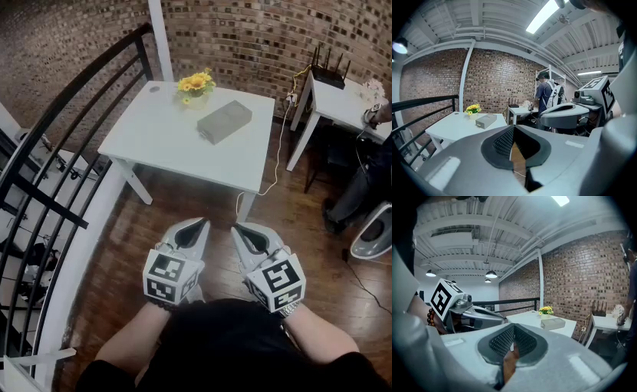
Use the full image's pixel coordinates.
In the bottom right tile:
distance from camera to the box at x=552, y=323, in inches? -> 18.0
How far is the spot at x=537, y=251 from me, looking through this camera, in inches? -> 58.5
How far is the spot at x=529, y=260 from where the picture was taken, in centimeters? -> 204.5
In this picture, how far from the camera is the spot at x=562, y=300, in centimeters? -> 113.9
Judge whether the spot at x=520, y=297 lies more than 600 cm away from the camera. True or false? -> False
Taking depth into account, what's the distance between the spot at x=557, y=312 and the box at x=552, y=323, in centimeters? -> 107.0
